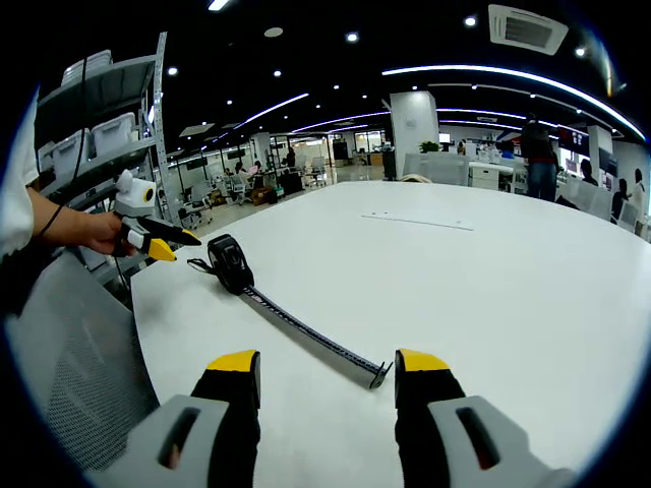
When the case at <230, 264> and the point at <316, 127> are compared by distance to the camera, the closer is the case at <230, 264>.
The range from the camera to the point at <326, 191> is one hundred one centimetres.
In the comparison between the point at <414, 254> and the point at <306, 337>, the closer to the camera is the point at <306, 337>.
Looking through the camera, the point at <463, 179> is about ninety-five centimetres away.
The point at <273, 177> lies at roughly four hundred ninety-two centimetres from the camera.
